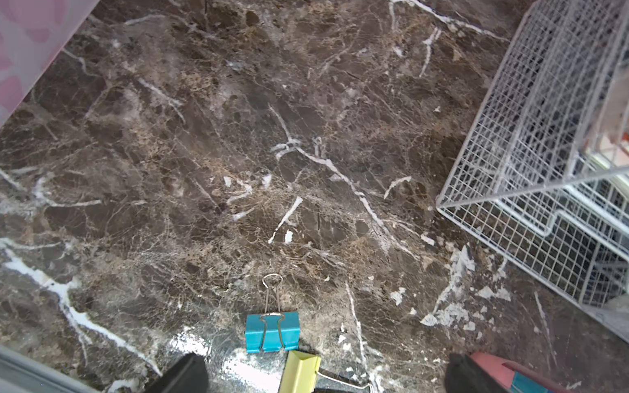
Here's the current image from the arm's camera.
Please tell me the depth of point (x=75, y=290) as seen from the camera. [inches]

10.0

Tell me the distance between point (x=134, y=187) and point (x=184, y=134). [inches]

2.7

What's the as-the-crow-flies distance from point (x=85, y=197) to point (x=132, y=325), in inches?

4.7

